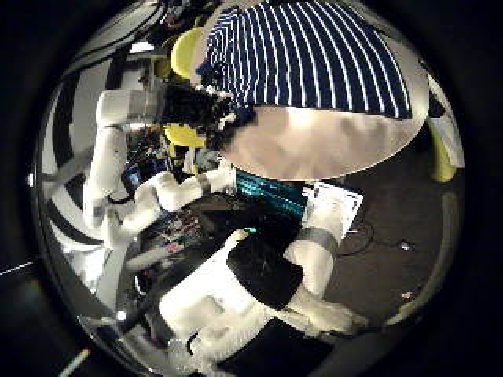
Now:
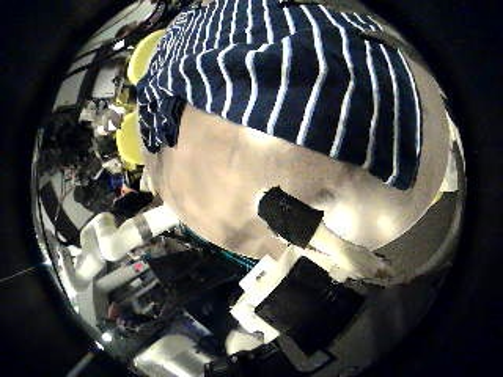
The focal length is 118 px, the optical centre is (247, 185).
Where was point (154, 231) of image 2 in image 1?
[213, 187]
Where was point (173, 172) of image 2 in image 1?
[241, 130]
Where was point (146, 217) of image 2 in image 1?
[207, 176]
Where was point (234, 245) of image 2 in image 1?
[291, 174]
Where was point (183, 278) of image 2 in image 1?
[239, 219]
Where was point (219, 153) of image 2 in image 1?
[283, 108]
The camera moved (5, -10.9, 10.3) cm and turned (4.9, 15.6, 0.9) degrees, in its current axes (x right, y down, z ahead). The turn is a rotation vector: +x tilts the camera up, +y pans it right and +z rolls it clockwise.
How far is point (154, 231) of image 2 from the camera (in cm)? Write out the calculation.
Same point in image 1: (213, 187)
Lens distortion: too large to triangulate
Depth ~ 32.6 cm
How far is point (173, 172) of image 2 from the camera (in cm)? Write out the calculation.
Same point in image 1: (241, 130)
Lens distortion: too large to triangulate
Depth ~ 23.3 cm
